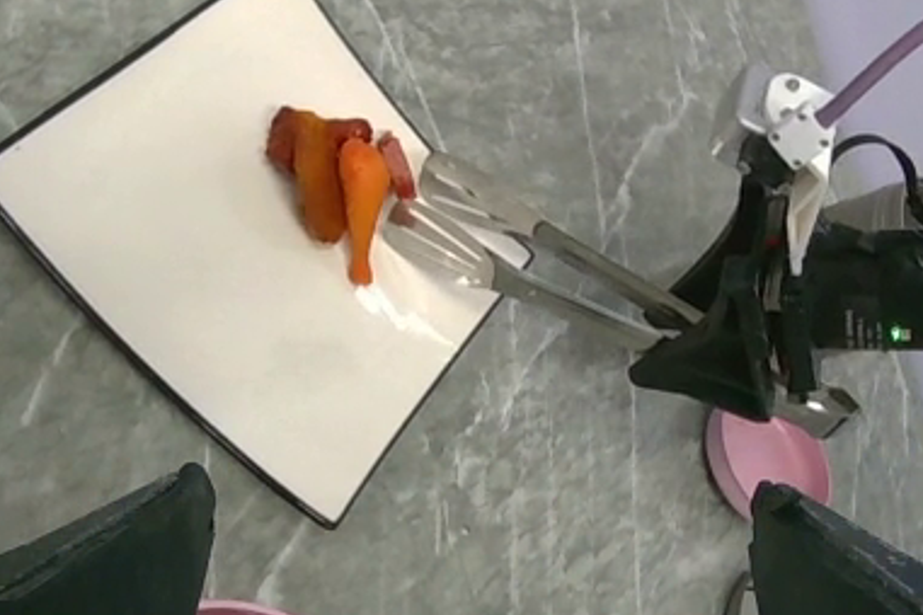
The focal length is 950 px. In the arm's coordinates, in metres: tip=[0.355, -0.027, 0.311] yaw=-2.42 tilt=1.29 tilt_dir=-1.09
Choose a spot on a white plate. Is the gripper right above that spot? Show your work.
White plate: pixel (144, 192)
Where the gripper would land: (7, 611)
Offset right in the picture: about 0.020 m
Offset up in the picture: about 0.185 m
Picture right, in the arm's axes = (cos(yaw), sin(yaw)) = (cos(-2.42), sin(-2.42)) = (-0.751, -0.661)
Picture up, in the arm's axes = (-sin(yaw), cos(yaw)) = (0.661, -0.751)
Move = offset right * picture right + offset up * picture up = 0.020 * (-0.751, -0.661) + 0.185 * (0.661, -0.751) = (0.107, -0.152) m
Goal = tip + move = (0.355, -0.027) + (0.107, -0.152) = (0.462, -0.179) m
Distance to move = sqrt(0.107^2 + (-0.152)^2) = 0.186 m
Lined up (within 0.02 m)? 0.186 >= 0.02, so no
